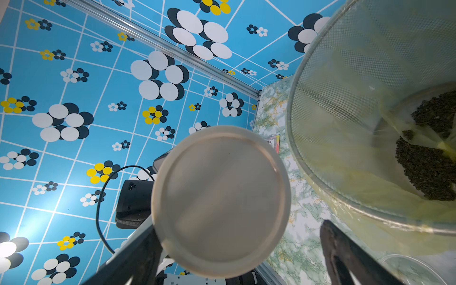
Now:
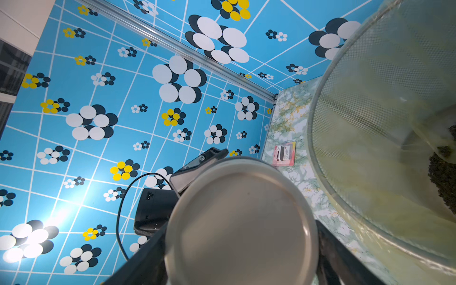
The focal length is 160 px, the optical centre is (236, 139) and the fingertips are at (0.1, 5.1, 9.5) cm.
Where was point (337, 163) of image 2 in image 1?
[314, 147]
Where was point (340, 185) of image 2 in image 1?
[317, 166]
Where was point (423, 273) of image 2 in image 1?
[385, 234]
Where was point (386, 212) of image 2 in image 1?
[356, 186]
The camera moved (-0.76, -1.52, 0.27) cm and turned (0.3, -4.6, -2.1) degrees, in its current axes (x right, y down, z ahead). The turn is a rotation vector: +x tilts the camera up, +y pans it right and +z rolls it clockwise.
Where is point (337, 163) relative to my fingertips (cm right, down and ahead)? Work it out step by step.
Same point in image 1: (314, 147)
Lens distortion: small, but non-square pixels can throw off triangulation
Depth ≈ 23.1 cm
Right of the camera ≈ 14.5 cm
Down from the camera ≈ 3.3 cm
Offset = (right, down, depth) − fingertips = (14.5, 3.3, 23.1) − (0.1, 5.1, 9.5) = (14.4, -1.8, 13.6) cm
Is that point where the fingertips would close? no
